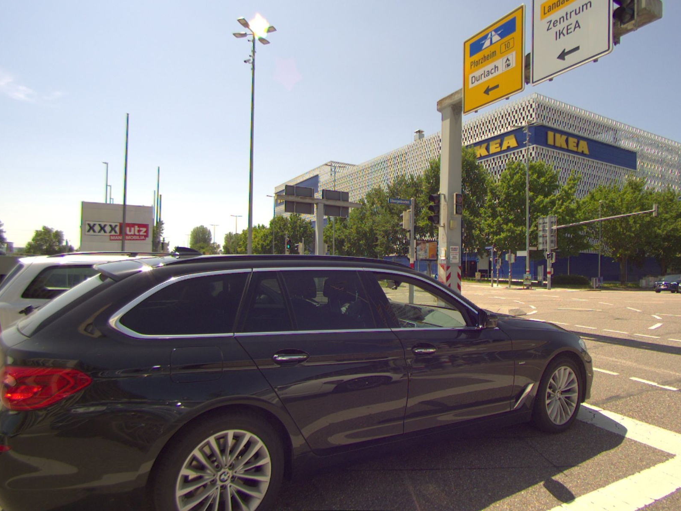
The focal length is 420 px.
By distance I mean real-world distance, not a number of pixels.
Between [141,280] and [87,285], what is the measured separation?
363 mm

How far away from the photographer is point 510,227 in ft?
164

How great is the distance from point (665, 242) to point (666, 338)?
197 ft

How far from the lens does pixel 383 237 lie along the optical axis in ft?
231

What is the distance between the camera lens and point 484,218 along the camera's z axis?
53041mm

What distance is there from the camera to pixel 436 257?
11.5 metres

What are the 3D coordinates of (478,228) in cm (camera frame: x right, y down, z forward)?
(1896, -358, 5741)

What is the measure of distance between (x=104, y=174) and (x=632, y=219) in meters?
66.2

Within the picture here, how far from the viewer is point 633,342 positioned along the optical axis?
7.56 m

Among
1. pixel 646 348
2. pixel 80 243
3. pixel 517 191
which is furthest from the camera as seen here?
pixel 517 191

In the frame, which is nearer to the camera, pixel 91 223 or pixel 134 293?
pixel 134 293

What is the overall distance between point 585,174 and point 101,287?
283ft

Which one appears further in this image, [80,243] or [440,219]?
[80,243]

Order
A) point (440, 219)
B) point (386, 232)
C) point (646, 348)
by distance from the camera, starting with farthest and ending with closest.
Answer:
point (386, 232)
point (440, 219)
point (646, 348)

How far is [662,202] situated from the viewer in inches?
1902

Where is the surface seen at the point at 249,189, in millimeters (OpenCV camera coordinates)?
(-5064, -3538, 23385)

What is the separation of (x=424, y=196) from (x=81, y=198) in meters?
47.0

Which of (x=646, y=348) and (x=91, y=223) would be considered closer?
(x=646, y=348)

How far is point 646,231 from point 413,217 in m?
31.5

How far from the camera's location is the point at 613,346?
7.12m

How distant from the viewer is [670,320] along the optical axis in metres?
10.9

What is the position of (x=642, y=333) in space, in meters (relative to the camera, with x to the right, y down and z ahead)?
(6.38, 1.59, 8.73)

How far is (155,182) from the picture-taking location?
44534 millimetres
